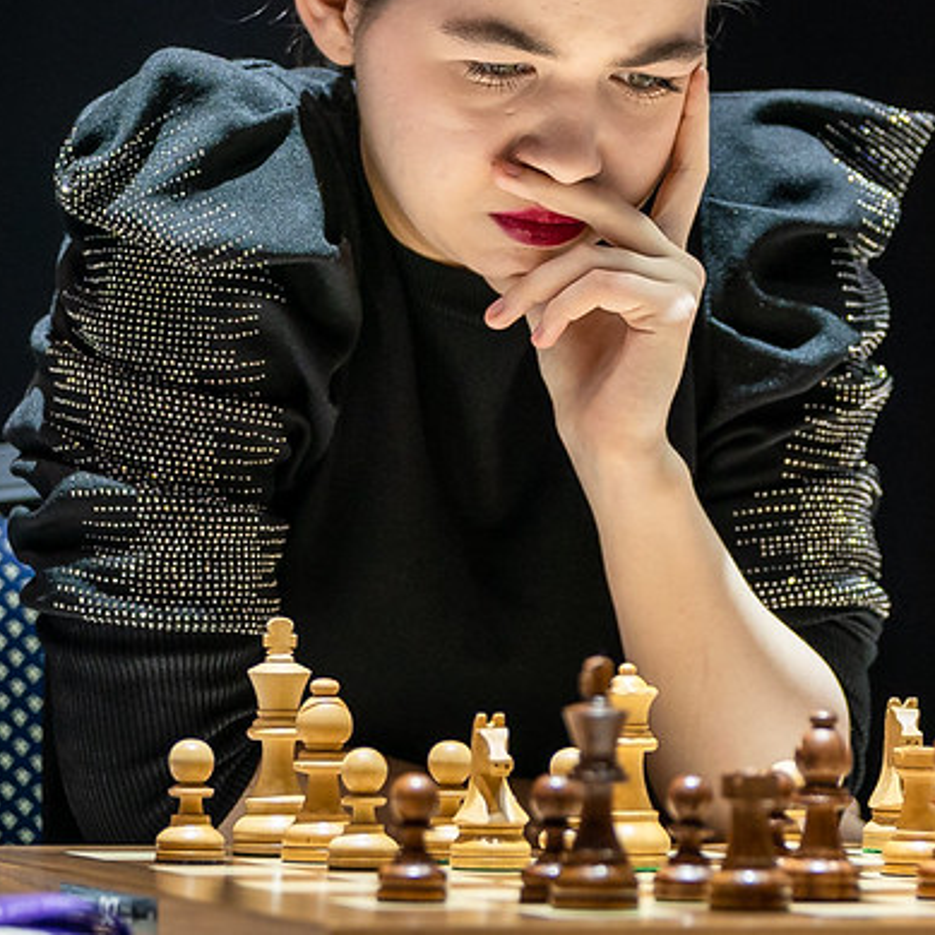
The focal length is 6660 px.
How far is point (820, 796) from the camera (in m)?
2.33
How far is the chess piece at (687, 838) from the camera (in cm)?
230.1
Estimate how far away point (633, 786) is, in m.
2.47
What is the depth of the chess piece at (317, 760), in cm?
245.6
